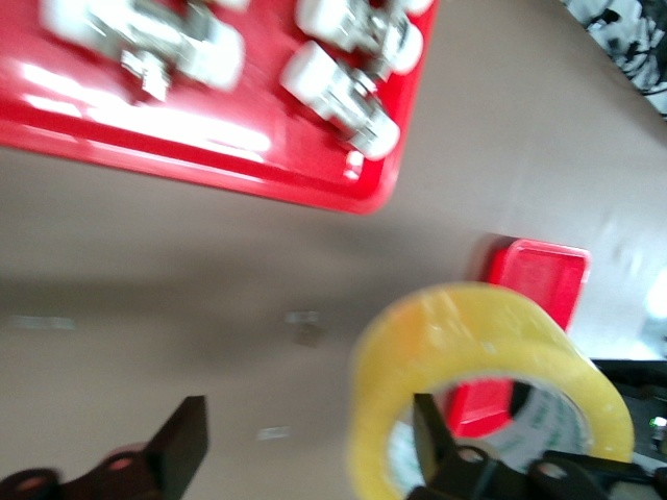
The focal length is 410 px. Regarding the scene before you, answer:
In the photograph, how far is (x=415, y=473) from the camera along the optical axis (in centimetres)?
19.2

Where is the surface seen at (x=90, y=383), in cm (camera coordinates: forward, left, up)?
(31.2, 19.2, -10.1)

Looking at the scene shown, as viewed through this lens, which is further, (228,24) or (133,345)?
(133,345)

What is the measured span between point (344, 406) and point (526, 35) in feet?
1.69

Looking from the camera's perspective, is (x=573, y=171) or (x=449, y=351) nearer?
(x=449, y=351)

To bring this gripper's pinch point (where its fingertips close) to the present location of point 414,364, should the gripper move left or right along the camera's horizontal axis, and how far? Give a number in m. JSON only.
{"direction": "right", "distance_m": 0.042}

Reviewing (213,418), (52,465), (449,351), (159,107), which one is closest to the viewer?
(449,351)

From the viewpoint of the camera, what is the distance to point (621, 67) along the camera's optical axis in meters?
0.67

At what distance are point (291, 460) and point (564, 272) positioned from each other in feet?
1.90

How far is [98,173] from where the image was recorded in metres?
0.28

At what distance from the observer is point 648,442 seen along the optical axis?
20.2 centimetres

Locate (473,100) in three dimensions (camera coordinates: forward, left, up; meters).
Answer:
(0.480, -0.164, 0.184)

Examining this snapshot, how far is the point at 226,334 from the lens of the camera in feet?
1.21

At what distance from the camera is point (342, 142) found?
0.37m

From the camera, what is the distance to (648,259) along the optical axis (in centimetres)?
99.5

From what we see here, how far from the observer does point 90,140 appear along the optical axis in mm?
259

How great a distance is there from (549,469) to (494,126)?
1.616 feet

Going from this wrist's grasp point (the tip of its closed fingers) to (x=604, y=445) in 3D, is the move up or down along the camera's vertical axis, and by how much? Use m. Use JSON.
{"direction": "down", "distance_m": 0.022}

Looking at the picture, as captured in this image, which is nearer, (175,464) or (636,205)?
(175,464)

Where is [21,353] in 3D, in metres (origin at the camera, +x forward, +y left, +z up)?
(0.280, 0.221, -0.069)

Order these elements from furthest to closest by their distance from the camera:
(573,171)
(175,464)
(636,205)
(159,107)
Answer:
(636,205), (573,171), (159,107), (175,464)

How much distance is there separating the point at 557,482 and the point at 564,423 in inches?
5.29

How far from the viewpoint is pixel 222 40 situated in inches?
10.50

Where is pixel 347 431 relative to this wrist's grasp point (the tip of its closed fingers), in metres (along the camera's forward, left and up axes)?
(0.337, -0.024, -0.159)

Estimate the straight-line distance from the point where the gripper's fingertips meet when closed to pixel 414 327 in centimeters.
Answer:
5.9

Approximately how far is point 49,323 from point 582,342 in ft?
3.17

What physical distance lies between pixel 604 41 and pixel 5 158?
0.77 metres
